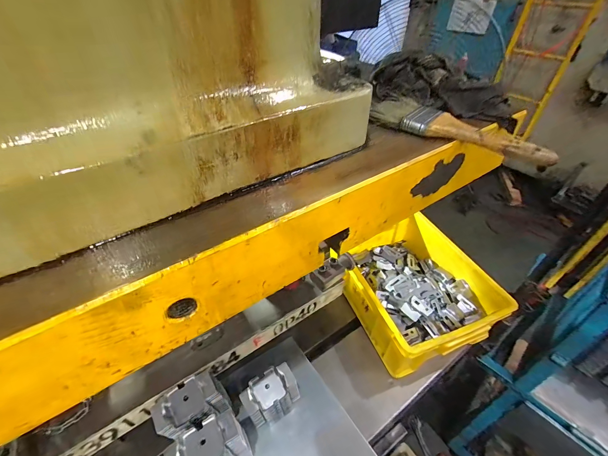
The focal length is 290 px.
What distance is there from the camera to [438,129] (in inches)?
12.99

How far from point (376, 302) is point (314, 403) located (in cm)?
22.3

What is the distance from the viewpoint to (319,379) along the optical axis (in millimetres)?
571

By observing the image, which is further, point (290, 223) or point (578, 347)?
point (578, 347)

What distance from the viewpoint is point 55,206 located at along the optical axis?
0.181 metres

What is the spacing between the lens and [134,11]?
0.556 feet

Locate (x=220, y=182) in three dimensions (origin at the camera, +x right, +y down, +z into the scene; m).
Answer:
(-0.069, -0.037, 0.239)

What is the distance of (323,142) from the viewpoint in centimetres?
28.3

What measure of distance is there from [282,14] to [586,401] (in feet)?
3.904

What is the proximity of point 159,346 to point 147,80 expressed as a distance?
0.641 ft

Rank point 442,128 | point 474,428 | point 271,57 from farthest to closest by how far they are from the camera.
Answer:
point 474,428 → point 442,128 → point 271,57

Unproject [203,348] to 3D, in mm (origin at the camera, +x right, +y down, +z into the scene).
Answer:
(-169, 201, 487)

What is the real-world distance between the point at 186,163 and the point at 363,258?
63.0 centimetres

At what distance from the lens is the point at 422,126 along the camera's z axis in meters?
0.335

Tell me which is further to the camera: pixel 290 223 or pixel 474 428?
pixel 474 428

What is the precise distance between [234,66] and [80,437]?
522 millimetres

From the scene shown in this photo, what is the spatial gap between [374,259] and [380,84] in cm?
42.7

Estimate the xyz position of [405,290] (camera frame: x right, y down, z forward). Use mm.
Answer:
(217, 135, 621)

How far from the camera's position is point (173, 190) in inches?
8.62

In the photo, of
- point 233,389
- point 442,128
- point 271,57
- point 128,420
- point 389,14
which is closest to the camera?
point 271,57

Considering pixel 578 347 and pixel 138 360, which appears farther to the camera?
pixel 578 347

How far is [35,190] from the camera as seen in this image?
17.1cm

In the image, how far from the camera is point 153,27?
17.8 centimetres
